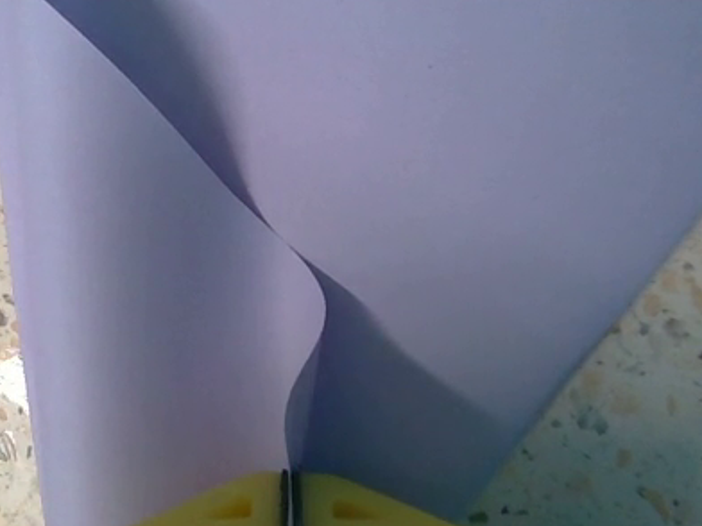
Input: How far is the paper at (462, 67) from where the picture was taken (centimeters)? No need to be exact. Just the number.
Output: 9
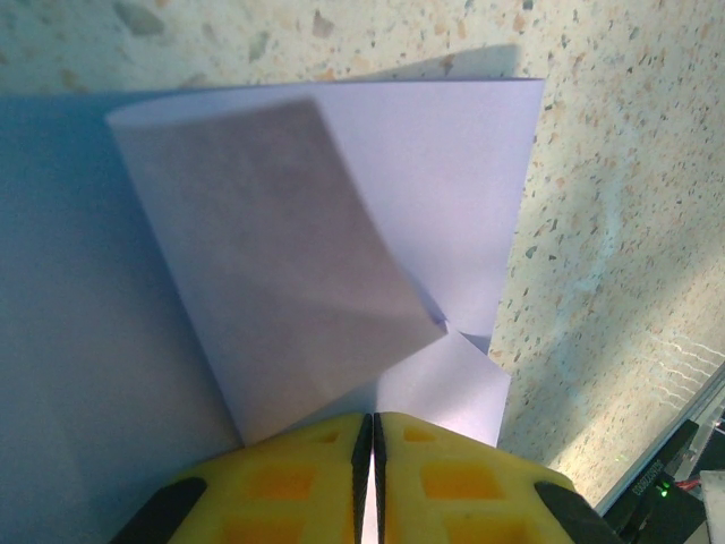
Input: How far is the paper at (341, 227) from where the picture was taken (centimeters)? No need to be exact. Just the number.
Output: 7
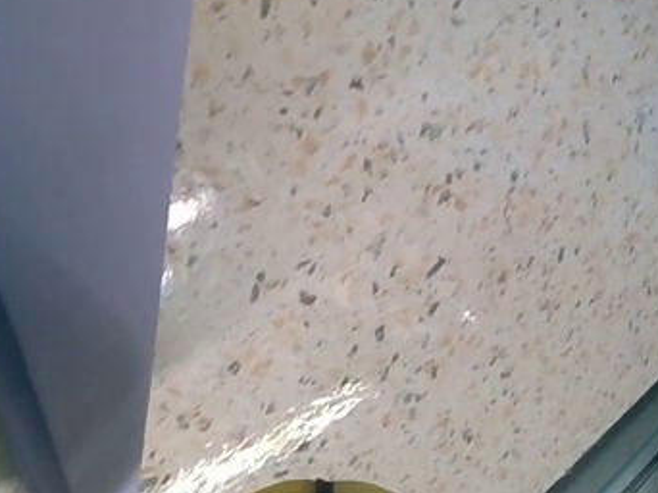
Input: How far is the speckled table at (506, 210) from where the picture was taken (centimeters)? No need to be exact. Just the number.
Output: 16
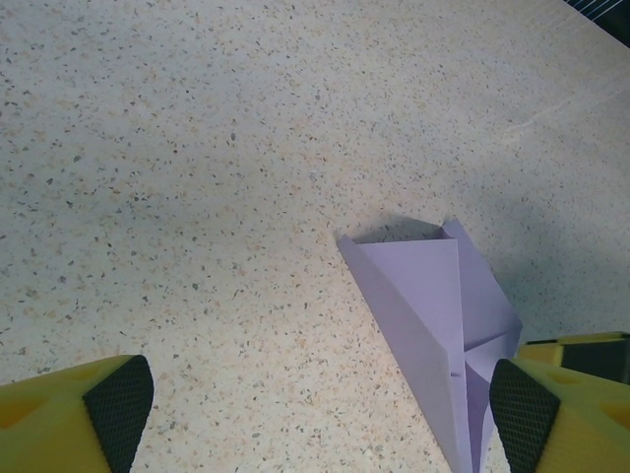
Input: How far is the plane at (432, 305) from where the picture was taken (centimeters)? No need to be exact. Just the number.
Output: 29
